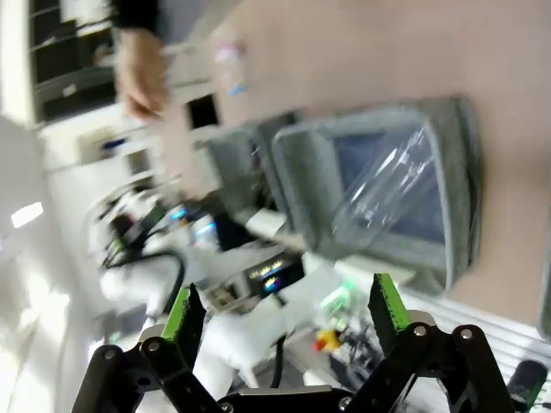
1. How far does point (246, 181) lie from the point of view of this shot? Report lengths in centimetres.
75
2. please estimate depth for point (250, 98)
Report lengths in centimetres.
69
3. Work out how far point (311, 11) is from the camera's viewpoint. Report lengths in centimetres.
44
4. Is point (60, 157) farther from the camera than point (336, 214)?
Yes.
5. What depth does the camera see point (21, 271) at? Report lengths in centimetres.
245
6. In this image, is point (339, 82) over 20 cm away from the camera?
Yes.
